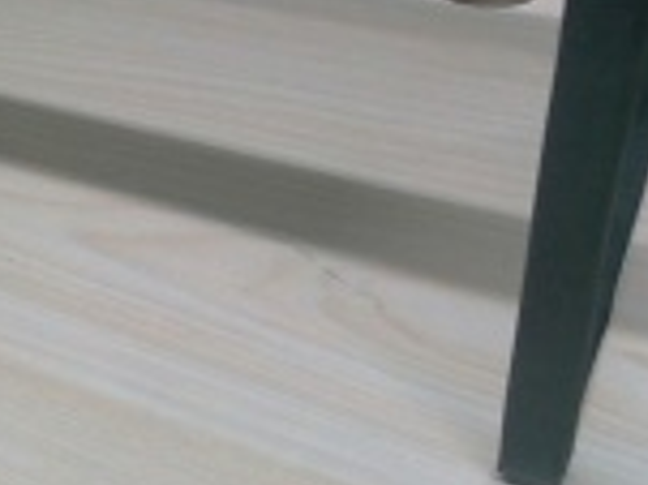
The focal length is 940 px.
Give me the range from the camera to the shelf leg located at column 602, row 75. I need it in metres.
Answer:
0.107 m
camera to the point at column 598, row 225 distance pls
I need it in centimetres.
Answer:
11.8 cm
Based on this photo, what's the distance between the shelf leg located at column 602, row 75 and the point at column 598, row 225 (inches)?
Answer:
0.8 in
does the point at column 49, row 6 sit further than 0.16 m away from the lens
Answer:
yes
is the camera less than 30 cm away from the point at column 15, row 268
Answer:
yes
